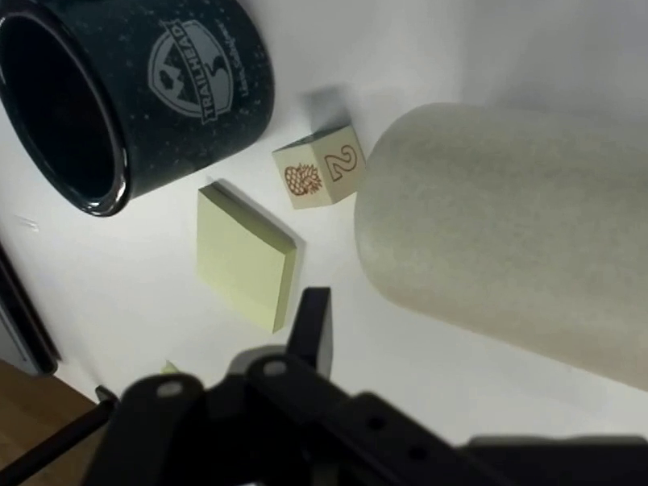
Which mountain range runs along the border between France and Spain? The Pyrenees run along the border between France and Spain.
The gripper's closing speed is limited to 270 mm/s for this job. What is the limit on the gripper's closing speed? 270 mm/s
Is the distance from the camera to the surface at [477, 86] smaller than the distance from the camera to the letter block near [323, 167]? Yes
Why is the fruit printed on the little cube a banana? It's a pineapple, not a banana.
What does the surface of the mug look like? It is dark with small pale speckles and a light printed badge.
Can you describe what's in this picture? A dark speckled mug, a small printed cube, a pale yellow-green pad of notes and a large off-white cylinder sit on a white surface, with black gripper parts at the bottom.
